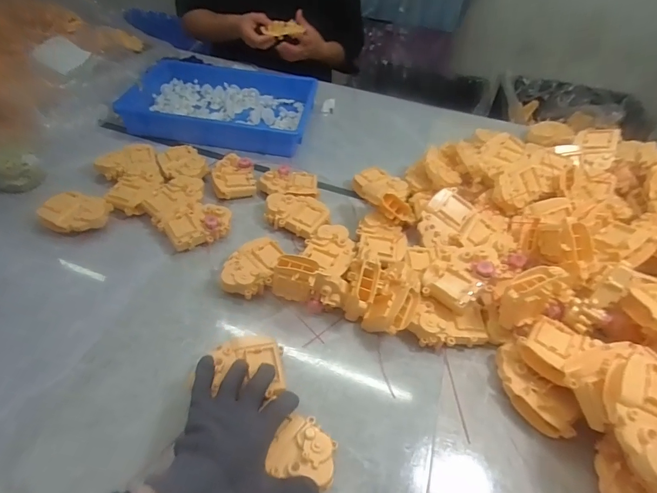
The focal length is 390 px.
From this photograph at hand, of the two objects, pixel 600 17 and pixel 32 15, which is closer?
pixel 32 15

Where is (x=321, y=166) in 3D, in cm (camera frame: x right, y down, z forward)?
(-1.4, -15.7, 75.7)

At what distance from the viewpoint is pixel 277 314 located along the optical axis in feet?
1.67

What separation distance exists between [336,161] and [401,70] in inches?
30.37

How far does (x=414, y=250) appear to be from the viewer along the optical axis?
567mm

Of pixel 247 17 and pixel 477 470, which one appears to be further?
pixel 247 17

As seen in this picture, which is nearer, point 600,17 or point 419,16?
point 419,16

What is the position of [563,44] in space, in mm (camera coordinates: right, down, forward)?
(1231, -1059, 2089)

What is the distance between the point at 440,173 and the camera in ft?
2.11

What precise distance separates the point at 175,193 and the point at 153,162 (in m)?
0.10

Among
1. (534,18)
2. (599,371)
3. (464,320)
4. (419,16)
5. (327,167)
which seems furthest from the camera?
(534,18)

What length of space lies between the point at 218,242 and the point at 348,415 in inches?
12.30

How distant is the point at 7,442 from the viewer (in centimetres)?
37.2

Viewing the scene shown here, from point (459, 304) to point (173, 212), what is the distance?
42.1 centimetres

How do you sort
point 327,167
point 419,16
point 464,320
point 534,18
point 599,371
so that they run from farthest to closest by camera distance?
point 534,18
point 419,16
point 327,167
point 464,320
point 599,371

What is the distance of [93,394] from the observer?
412 mm

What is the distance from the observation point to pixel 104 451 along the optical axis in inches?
14.85

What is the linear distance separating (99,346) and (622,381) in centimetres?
53.8

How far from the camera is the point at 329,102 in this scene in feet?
3.00

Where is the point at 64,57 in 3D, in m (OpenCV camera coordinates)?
(-0.507, -0.361, 0.721)

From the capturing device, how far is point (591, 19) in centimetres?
204.6

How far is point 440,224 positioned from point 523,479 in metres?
0.34

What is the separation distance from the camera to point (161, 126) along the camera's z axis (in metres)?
0.76
